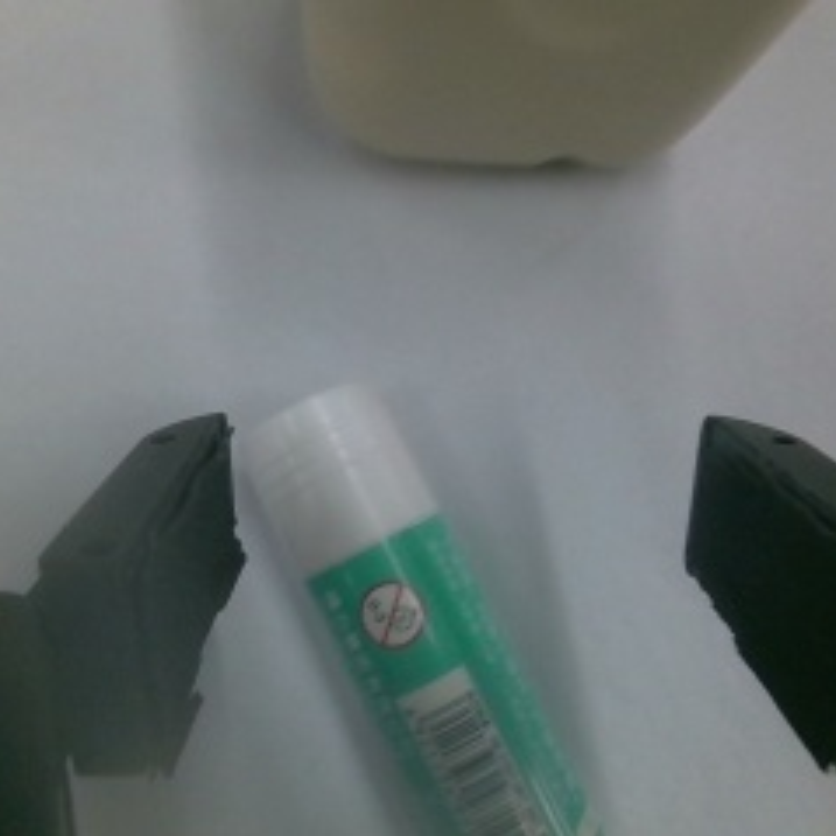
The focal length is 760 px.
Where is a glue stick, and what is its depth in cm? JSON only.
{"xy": [330, 466], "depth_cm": 12.4}
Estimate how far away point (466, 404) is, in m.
0.148
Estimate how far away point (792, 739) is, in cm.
14.1
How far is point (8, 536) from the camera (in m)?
0.134
